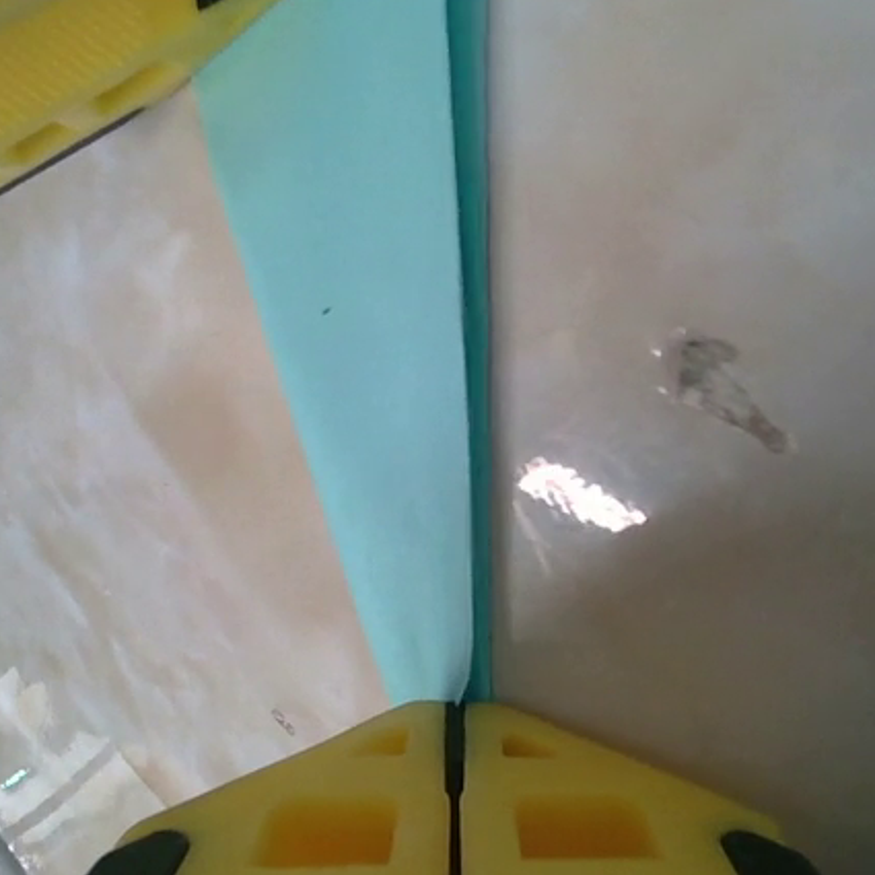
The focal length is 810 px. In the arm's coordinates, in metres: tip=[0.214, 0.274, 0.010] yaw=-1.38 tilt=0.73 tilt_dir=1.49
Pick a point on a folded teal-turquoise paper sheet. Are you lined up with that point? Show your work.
Folded teal-turquoise paper sheet: pixel (371, 346)
Where the gripper would land if it went straight down: (473, 736)
Offset right in the image ≈ -0.014 m
Offset up in the image ≈ 0.044 m
Image right, in the arm's axes = (cos(yaw), sin(yaw)) = (cos(-1.38), sin(-1.38)) = (0.190, -0.982)
Image up, in the arm's axes = (-sin(yaw), cos(yaw)) = (0.982, 0.190)
Move = offset right * image right + offset up * image up = -0.014 * (0.190, -0.982) + 0.044 * (0.982, 0.190) = (0.041, 0.022) m
Goal = tip + move = (0.214, 0.274) + (0.041, 0.022) = (0.255, 0.296) m
Distance to move = sqrt(0.041^2 + 0.022^2) = 0.047 m
Lined up (within 0.02 m)? 0.047 >= 0.02, so no
